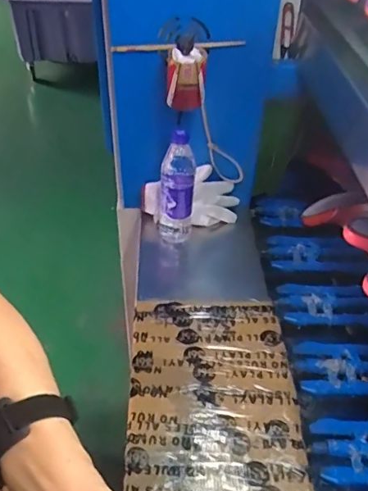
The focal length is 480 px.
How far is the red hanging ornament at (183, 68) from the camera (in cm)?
84.6
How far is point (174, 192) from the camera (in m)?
0.902
